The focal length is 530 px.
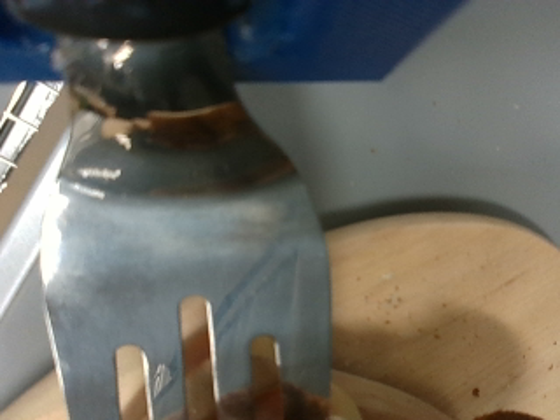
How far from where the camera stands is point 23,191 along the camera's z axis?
127mm

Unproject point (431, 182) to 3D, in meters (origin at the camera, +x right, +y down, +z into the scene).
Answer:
(0.039, -0.007, 0.147)

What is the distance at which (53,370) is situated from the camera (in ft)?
0.423

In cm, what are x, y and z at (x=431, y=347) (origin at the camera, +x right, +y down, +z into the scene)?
(3.7, 3.7, 14.1)

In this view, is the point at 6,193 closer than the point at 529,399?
Yes

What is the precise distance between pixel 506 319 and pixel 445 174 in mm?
42

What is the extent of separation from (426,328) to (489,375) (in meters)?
0.027

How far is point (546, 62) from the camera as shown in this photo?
0.145 m

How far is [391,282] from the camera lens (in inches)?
5.20

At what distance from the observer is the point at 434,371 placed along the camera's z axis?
143mm

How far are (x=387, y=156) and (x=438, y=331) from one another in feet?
0.156

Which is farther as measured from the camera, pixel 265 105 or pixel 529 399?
pixel 529 399

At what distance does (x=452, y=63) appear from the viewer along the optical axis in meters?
0.139

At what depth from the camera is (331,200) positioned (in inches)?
5.58

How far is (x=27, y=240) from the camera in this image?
0.128 metres

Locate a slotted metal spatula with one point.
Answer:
[184, 237]

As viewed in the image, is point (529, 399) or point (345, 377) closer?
point (345, 377)

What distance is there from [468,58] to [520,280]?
0.060 m
